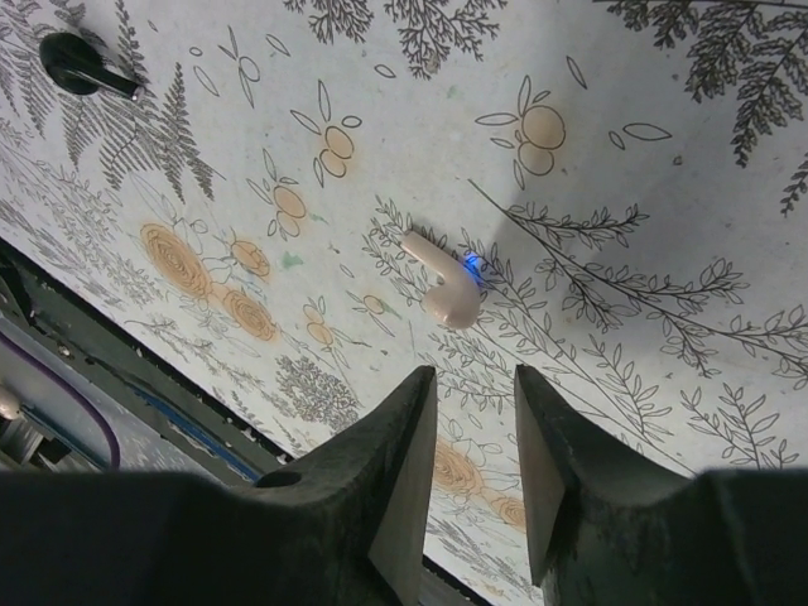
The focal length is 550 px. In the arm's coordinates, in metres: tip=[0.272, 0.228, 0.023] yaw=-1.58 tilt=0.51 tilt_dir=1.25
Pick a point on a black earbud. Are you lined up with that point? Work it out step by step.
Black earbud: at (73, 66)
Going straight down, the gripper lands at: (508, 329)
Gap right in the image ≈ -0.144 m
Gap up in the image ≈ 0.060 m
Image right, in the arm's axes = (cos(yaw), sin(yaw)) = (cos(-1.58), sin(-1.58)) = (-0.009, -1.000)
Image up, in the arm's axes = (-sin(yaw), cos(yaw)) = (1.000, -0.009)
Move = gap right × image right + gap up × image up = -0.144 × (-0.009, -1.000) + 0.060 × (1.000, -0.009) = (0.061, 0.143) m
Target = tip + move = (0.272, 0.228) + (0.061, 0.143) = (0.333, 0.371) m
Length of the move = √(0.061² + 0.143²) = 0.155 m
Lined up (within 0.02 m)? 0.155 ≥ 0.02, so no
